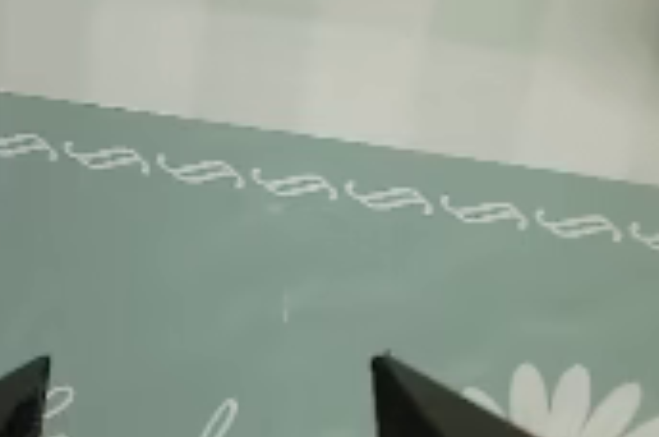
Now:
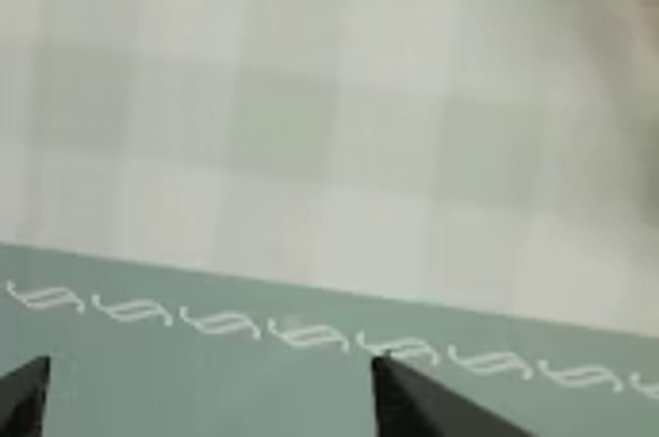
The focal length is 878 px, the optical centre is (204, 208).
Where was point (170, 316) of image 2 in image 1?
[147, 163]
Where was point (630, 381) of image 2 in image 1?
[629, 231]
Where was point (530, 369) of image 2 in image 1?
[526, 220]
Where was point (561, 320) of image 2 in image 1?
[561, 168]
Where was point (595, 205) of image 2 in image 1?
[607, 43]
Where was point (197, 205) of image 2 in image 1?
[175, 43]
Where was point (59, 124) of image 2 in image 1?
out of view
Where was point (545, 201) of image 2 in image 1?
[553, 39]
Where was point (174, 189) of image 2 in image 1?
[150, 26]
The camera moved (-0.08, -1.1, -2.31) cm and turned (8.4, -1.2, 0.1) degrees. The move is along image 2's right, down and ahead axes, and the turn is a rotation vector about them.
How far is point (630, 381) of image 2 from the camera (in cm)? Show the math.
In image 1: (629, 231)
Lens distortion: small
Corrected for the turn = (629, 231) rotated by (-8.4, 1.2, -0.1) degrees = (659, 361)
Shift in x = 659 - 630 = 29 px
Pixels from centre = 659 - 204 = 455 px
Depth = (focal length * move right - pixels from centre * move ahead) / shift = (878 * (-0.08) - 455 * (-2.31)) / 29 = (-70.24 - (-1051.05)) / 29 = 980.81 / 29 = 33.8 cm
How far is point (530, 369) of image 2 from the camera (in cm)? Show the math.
In image 1: (526, 220)
Lens distortion: small
Corrected for the turn = (526, 220) rotated by (-8.4, 1.2, -0.1) degrees = (552, 350)
Shift in x = 552 - 530 = 22 px
Pixels from centre = 552 - 204 = 348 px
Depth = (focal length * move right - pixels from centre * move ahead) / shift = (878 * (-0.08) - 348 * (-2.31)) / 22 = (-70.24 - (-803.88)) / 22 = 733.64 / 22 = 33.3 cm
